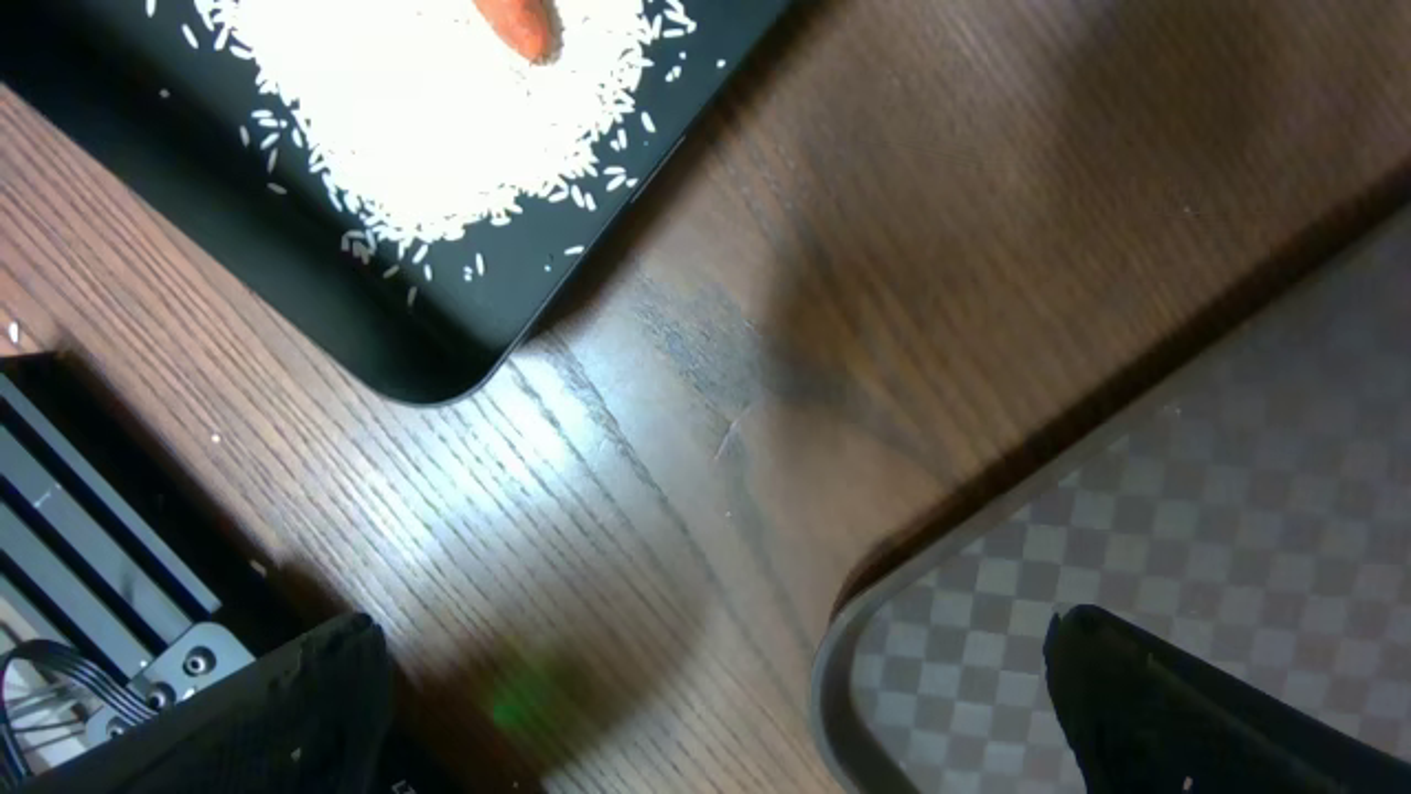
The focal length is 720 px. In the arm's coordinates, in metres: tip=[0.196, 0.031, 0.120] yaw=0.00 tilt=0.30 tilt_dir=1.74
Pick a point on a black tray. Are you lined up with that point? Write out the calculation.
Black tray: at (155, 100)
Going straight down, the gripper lands at: (730, 439)
Error right in the image ≈ -0.179 m
Error up in the image ≈ 0.102 m
Image right, in the arm's axes = (cos(yaw), sin(yaw)) = (cos(0.00), sin(0.00)) = (1.000, 0.000)
Image up, in the arm's axes = (-sin(yaw), cos(yaw)) = (0.000, 1.000)
Move = error right × image right + error up × image up = -0.179 × (1.000, 0.000) + 0.102 × (0.000, 1.000) = (-0.179, 0.102) m
New position = tip + move = (0.196, 0.031) + (-0.179, 0.102) = (0.017, 0.133) m
Length of the move = √((-0.179)² + 0.102²) = 0.206 m
Lined up (within 0.02 m)? 0.206 ≥ 0.02, so no
